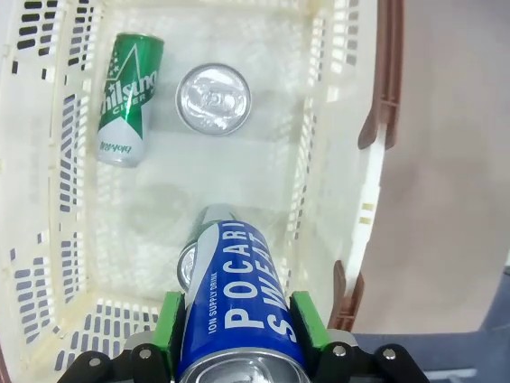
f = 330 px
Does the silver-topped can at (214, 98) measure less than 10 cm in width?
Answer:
yes
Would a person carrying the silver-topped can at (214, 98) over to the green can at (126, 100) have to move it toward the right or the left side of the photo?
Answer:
left
